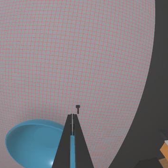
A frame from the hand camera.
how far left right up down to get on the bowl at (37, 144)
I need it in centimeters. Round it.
left by 10 / down by 16

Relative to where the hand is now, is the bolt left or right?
right

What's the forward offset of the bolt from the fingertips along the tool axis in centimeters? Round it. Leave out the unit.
11

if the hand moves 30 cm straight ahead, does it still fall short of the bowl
no

